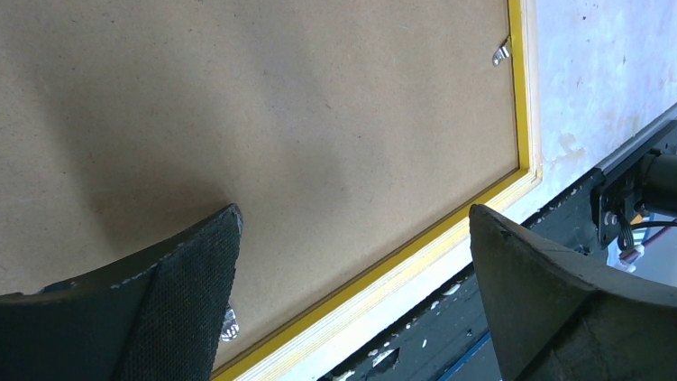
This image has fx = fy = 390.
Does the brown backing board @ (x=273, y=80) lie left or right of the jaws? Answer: left
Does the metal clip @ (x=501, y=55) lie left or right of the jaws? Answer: right
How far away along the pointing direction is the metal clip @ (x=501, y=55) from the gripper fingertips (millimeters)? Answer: 122 millimeters
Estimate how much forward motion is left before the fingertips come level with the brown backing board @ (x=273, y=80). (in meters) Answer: 0.048 meters
